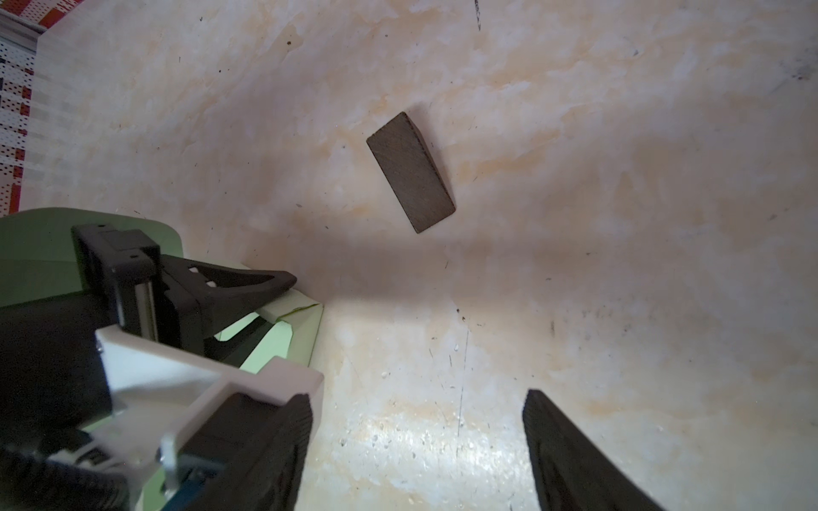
<question>What is the fingertip distance to the small dark brown wedge?
a. 2 inches
b. 5 inches
c. 1 inch
d. 3 inches</question>
<answer>b</answer>
